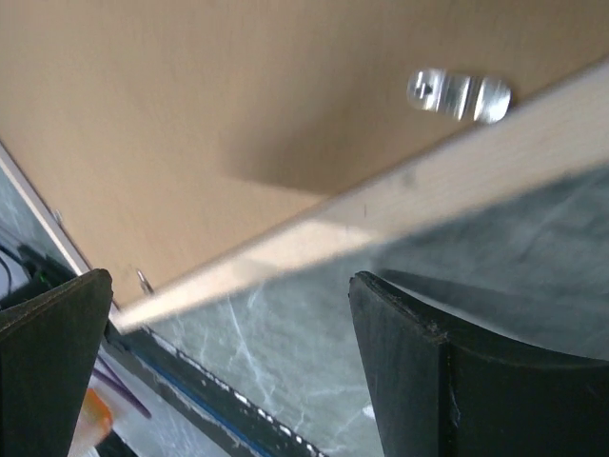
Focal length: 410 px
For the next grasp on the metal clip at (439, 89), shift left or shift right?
Right.
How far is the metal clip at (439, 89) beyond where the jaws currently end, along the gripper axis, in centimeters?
Around 1.4 centimeters.
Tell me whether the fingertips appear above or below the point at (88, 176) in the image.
Below.
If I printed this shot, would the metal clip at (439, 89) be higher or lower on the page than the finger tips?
Higher.
